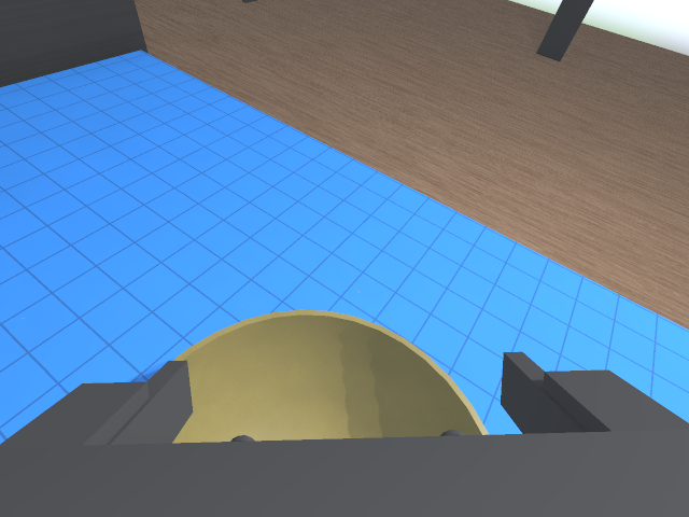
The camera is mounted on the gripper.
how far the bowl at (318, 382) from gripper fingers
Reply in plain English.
Roughly 10.2 cm.
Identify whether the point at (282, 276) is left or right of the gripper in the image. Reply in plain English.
Left, as far as I can tell.
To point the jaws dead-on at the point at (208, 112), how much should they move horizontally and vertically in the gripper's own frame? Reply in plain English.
Jog 15.4 cm left and 14.6 cm up.
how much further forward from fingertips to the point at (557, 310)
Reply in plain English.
Estimated 17.3 cm.
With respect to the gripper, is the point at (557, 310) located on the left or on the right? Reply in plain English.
It's right for the point at (557, 310).
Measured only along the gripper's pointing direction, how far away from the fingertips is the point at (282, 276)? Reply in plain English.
16.7 cm along the approach axis.
